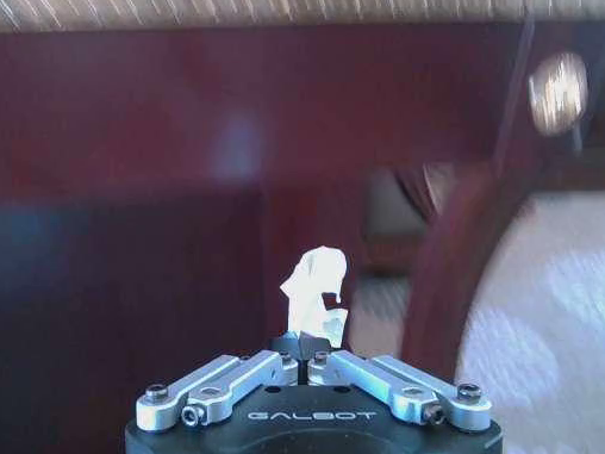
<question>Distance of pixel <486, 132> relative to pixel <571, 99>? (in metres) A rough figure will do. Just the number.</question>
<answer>0.06</answer>
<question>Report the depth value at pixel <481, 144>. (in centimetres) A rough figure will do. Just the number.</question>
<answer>36</answer>
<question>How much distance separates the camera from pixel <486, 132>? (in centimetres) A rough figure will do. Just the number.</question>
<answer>36</answer>
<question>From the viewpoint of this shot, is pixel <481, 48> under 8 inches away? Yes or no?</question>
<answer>No</answer>
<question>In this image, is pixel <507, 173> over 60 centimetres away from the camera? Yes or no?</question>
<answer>No</answer>
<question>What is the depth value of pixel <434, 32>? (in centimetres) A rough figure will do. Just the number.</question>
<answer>30</answer>
